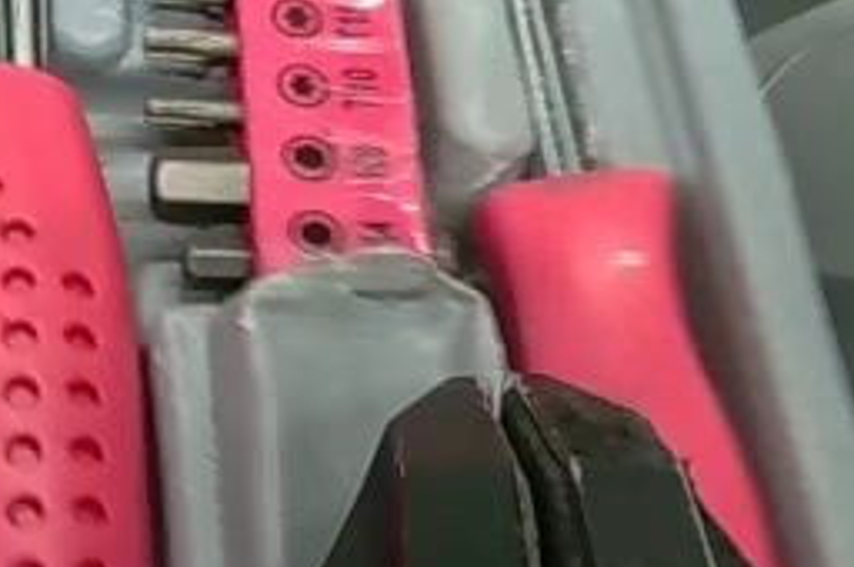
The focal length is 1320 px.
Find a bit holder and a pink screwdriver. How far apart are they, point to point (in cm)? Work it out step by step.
Bit holder: pixel (308, 58), depth: about 11.9 cm
Pink screwdriver: pixel (602, 295), depth: about 11.3 cm
Difference in the image plane: about 3.3 cm
Depth difference = 11.9 - 11.3 = 0.6 cm
Distance = sqrt(difference in the image plane^2 + depth difference^2) = sqrt(3.3^2 + 0.6^2) = 3.4 cm
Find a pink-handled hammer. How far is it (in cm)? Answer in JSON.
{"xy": [1, 458], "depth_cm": 9.3}
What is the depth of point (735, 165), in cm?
12.8
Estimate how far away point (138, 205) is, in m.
0.117
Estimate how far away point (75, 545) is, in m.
0.092
